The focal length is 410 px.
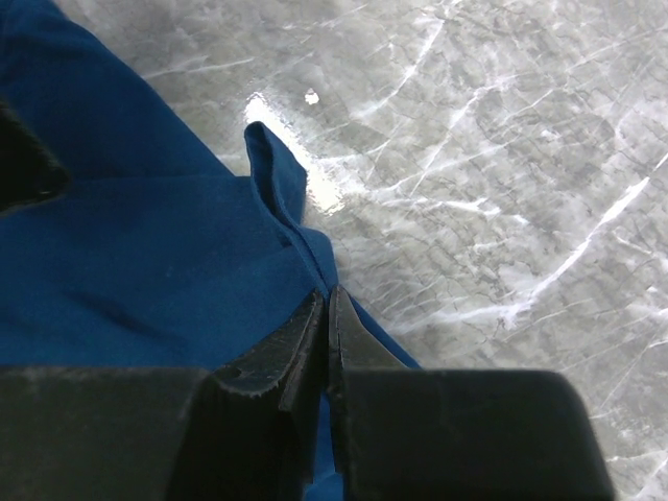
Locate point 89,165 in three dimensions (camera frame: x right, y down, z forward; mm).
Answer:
(-115, -38, 185)

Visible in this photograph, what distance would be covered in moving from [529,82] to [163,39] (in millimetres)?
180

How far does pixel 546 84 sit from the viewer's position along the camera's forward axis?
0.665 feet

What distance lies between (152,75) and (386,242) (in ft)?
0.455

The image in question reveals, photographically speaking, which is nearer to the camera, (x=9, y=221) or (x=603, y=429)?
(x=9, y=221)

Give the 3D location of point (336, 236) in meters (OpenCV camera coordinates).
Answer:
(-0.003, -0.006, 0.201)

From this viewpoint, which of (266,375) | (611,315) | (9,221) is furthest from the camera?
(611,315)

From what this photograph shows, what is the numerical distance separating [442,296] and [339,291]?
0.081 metres

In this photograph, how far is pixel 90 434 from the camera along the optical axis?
3.1 cm

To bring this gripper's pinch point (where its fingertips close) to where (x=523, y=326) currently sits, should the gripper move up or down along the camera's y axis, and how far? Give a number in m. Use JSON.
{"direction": "down", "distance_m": 0.021}

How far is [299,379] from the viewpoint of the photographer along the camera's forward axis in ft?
0.244

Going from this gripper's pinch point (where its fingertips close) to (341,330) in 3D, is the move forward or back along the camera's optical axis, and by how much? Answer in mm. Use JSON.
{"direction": "back", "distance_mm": 47}

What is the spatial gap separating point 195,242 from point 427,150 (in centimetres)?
11.9

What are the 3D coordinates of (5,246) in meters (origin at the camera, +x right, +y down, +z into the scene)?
(-0.150, -0.001, 0.181)

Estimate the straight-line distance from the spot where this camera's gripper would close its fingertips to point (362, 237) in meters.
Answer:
0.059

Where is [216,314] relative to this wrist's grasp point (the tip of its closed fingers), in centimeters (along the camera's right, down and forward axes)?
(-5.1, 1.1, 3.4)

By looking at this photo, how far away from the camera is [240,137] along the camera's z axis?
0.198 meters

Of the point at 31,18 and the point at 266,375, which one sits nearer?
the point at 266,375

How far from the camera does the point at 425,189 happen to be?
20.2 cm

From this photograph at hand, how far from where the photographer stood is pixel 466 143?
0.663 feet

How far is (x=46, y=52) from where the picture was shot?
18.3 cm

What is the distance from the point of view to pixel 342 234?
20.1 cm

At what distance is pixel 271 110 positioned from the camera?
7.80 inches

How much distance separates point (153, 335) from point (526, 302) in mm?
179

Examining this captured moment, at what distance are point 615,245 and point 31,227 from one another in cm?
27.9

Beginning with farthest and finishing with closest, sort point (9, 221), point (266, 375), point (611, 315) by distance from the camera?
1. point (611, 315)
2. point (9, 221)
3. point (266, 375)
